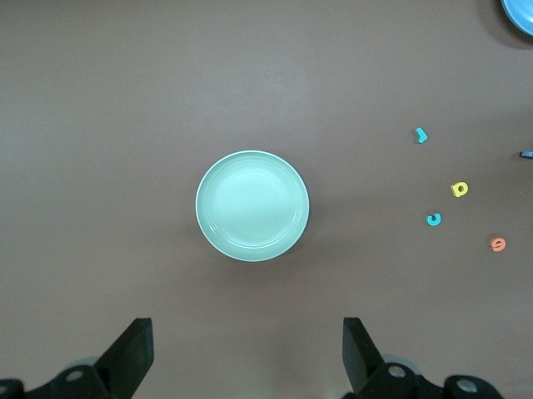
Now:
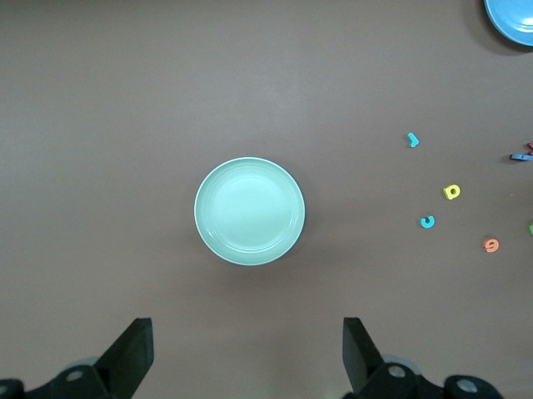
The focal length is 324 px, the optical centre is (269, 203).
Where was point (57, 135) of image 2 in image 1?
[54, 125]
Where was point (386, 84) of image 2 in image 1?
[395, 77]
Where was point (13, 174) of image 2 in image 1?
[9, 165]
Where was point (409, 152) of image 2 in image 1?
[417, 148]
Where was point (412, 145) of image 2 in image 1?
[420, 141]
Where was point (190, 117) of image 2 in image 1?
[192, 108]
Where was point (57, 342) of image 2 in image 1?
[54, 337]
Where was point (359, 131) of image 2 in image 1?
[366, 125]
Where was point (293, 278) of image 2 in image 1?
[296, 275]
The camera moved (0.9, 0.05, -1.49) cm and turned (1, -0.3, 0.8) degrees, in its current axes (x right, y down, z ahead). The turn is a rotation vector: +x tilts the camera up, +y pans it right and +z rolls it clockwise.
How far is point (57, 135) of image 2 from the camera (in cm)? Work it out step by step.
Match in image 1: (54, 125)
Lens distortion: small
Without the rotation = (54, 125) rotated by (-1, 0.3, -0.8) degrees = (56, 134)
Shift in x = 56 − 57 = -1 px, too small to triangulate
Estimated depth ≈ 57.8 cm
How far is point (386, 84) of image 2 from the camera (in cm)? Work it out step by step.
Match in image 1: (395, 77)
Lens distortion: small
Without the rotation = (395, 77) rotated by (-1, 0.3, -0.8) degrees = (394, 81)
Shift in x = 394 − 386 = 8 px, too small to triangulate
Estimated depth ≈ 56.6 cm
